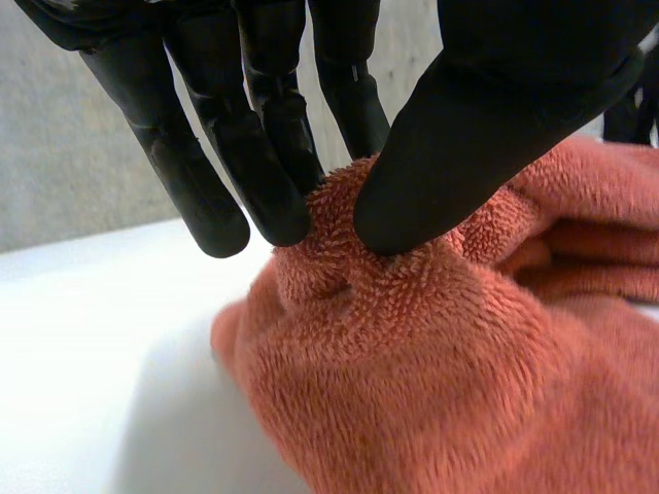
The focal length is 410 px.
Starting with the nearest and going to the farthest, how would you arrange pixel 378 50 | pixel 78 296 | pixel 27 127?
pixel 78 296 → pixel 27 127 → pixel 378 50

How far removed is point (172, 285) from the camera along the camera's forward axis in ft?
1.180

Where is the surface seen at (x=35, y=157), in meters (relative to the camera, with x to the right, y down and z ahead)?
(-0.373, -0.117, 0.506)

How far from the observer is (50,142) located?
50.6 cm

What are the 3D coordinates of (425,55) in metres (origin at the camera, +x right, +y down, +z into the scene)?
(0.143, -0.294, 0.605)

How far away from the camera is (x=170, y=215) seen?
0.569 metres

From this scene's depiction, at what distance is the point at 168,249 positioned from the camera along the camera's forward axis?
449 mm

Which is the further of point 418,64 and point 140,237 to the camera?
point 418,64

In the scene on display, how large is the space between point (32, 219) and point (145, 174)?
15.5cm

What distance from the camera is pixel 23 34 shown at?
46.7 cm

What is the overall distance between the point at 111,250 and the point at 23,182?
164mm

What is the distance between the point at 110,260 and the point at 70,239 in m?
0.152

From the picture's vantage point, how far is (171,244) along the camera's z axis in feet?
1.537

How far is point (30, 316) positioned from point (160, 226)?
23.2 centimetres

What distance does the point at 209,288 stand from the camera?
0.349 metres

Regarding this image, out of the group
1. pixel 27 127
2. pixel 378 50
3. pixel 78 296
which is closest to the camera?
pixel 78 296

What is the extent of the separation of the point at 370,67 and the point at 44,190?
474 mm

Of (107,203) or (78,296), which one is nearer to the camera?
(78,296)

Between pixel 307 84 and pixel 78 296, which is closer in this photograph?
pixel 78 296

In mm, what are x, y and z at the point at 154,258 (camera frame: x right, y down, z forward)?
(-186, 9, 426)

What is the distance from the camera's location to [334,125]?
0.599m

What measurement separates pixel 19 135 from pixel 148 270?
0.278 m

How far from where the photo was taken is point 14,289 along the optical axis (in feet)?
1.272
